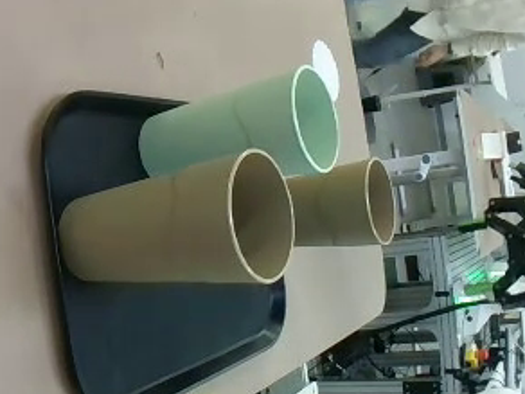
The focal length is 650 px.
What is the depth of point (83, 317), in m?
0.493
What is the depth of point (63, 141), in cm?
49.3
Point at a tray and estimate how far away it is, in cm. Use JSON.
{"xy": [142, 344], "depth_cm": 54.9}
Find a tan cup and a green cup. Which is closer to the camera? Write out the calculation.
Tan cup: pixel (214, 220), depth ≈ 38.6 cm
Green cup: pixel (283, 116), depth ≈ 47.8 cm
Depths: 38.6 < 47.8
Closer: tan cup
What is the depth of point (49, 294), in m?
0.468
